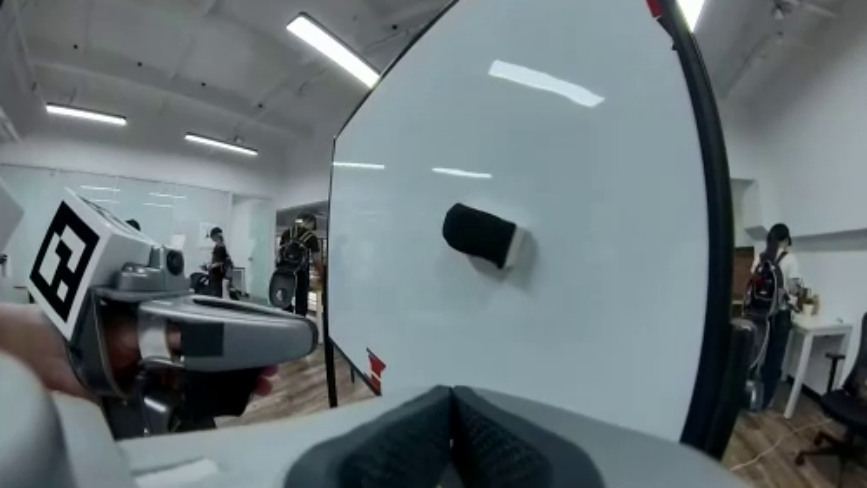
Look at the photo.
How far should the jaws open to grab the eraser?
5.8 cm.
